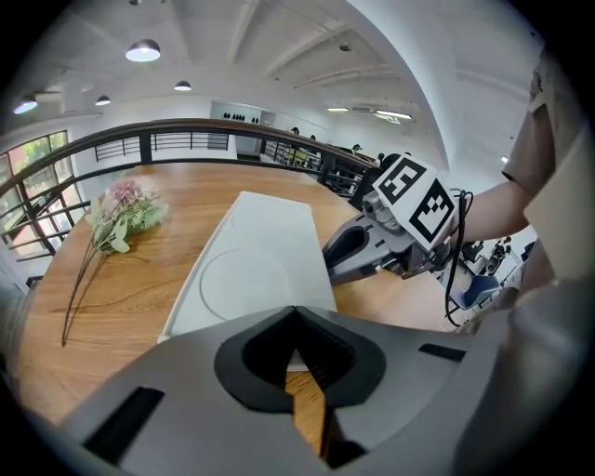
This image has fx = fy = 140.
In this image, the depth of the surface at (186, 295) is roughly 91 millimeters.
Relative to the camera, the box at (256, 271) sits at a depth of 136 millimeters.
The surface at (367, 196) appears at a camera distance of 172 millimeters.
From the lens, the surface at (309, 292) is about 134 millimeters away.
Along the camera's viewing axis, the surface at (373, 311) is 209 millimeters out.
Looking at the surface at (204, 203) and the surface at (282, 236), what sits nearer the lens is the surface at (282, 236).
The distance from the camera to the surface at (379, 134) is 3593 millimeters.
